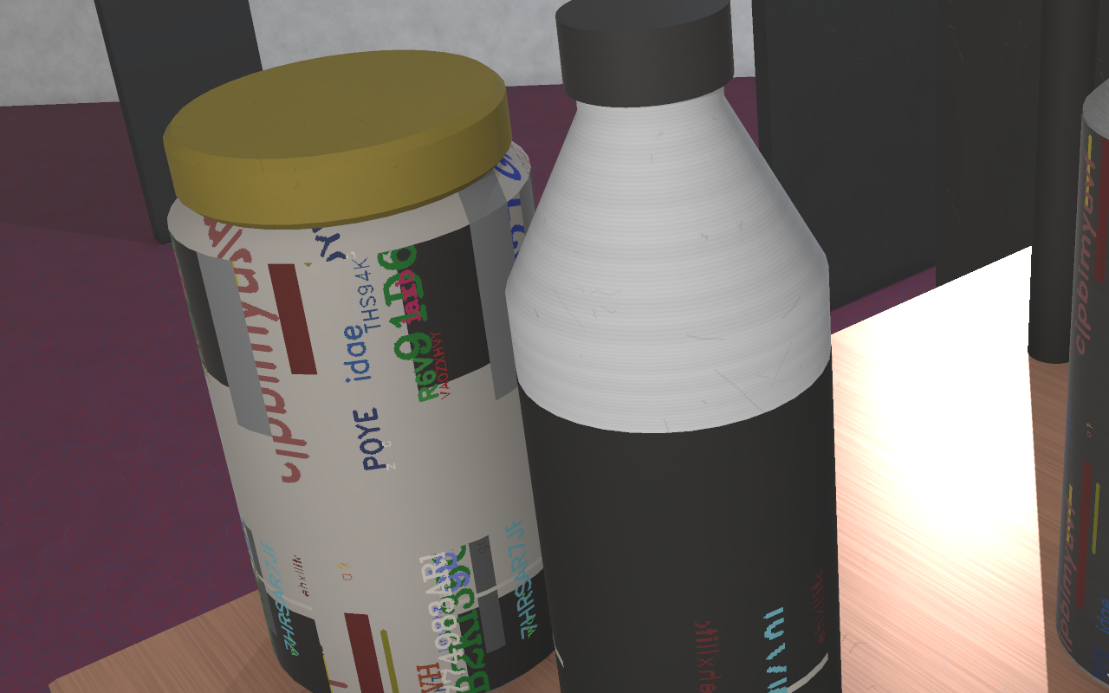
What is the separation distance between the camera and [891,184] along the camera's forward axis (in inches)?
100.28

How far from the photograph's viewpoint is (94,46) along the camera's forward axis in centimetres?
410.0

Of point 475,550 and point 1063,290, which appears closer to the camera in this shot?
point 475,550

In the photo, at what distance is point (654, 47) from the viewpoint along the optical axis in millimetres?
246

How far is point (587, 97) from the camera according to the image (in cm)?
25.5

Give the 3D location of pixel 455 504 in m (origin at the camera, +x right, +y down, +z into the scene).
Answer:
(-0.021, 0.034, 0.325)

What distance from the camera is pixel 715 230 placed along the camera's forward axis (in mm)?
255

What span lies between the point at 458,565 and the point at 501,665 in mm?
32

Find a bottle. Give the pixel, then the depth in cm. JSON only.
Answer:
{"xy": [675, 376], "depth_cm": 25.7}

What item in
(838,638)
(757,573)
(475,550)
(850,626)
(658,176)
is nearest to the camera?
(658,176)

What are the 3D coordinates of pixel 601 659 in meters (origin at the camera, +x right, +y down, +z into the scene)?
(0.009, 0.061, 0.294)

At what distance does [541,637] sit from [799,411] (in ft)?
0.369

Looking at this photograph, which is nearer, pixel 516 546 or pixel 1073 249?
pixel 516 546

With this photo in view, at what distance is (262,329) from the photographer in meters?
0.306

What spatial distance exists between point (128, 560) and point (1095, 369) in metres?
1.989

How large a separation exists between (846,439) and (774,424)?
180mm

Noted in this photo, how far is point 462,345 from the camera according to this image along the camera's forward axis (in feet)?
1.023

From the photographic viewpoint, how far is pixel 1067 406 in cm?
32.2
